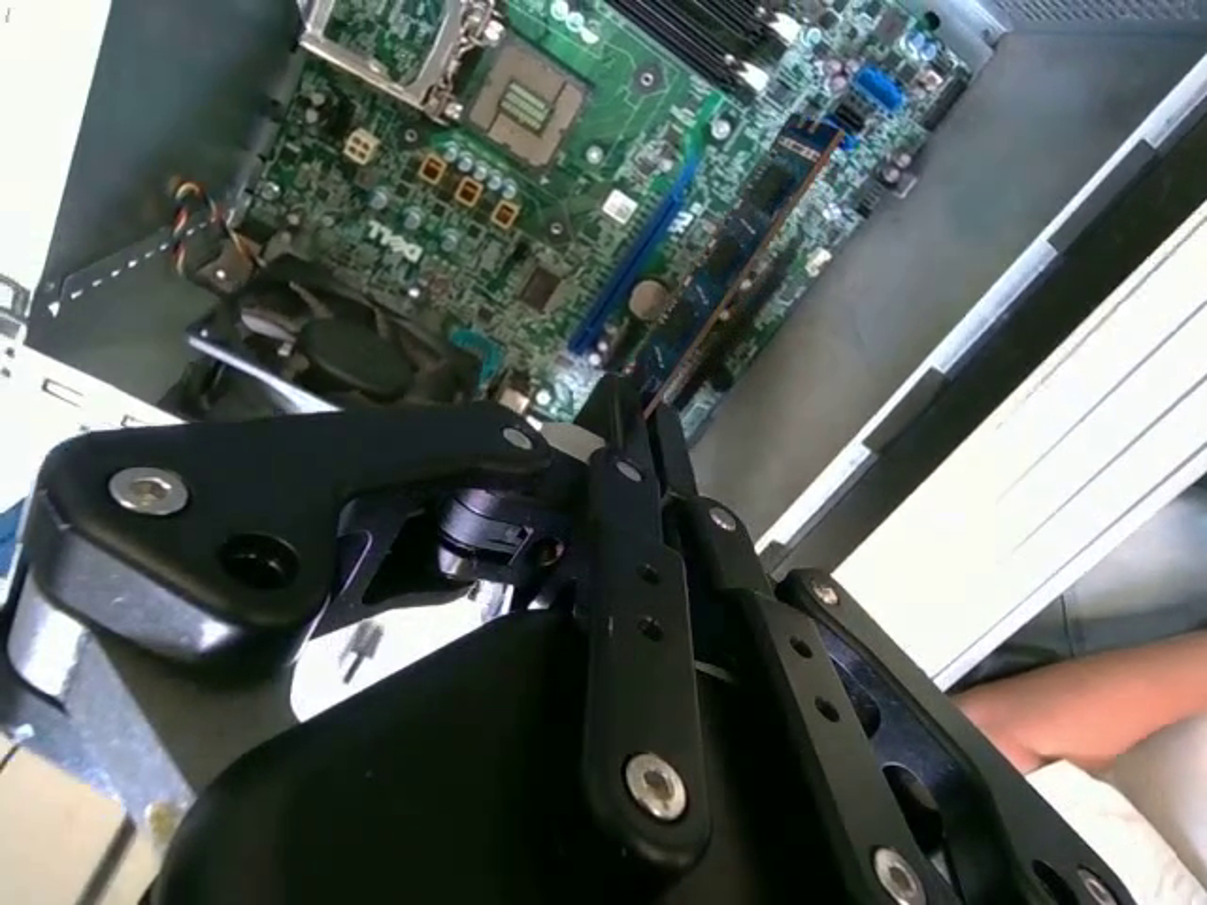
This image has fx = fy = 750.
grip width for the processor chip at pixel [525, 108] = 3.9 cm.
the processor chip at pixel [525, 108] camera range = 32.2 cm.
